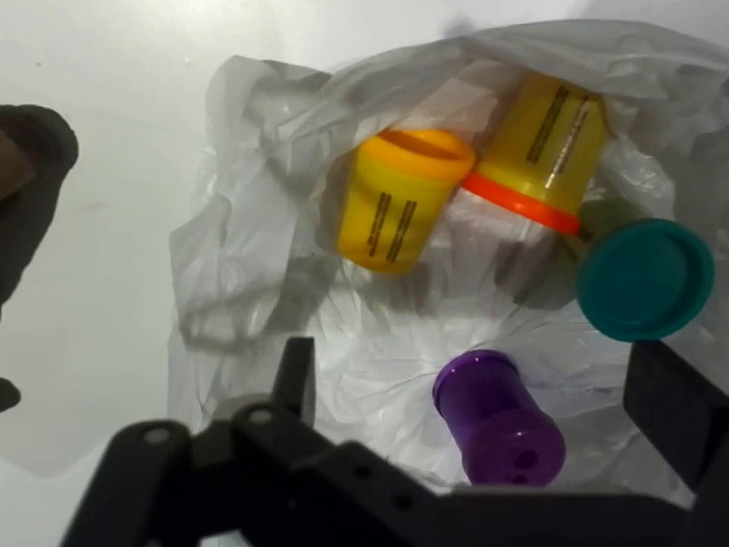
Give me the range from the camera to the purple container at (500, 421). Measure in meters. The purple container at (500, 421) sits about 0.251 meters away.
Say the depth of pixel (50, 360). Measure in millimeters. Approximately 306 millimeters.
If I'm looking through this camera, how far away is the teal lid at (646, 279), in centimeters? The camera is 23.1 centimeters from the teal lid at (646, 279).
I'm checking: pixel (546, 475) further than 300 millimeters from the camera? No.
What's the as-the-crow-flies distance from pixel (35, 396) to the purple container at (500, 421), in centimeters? approx 24.6 centimeters
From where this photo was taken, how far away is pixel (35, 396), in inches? Pixel (35, 396) sits about 12.4 inches away.
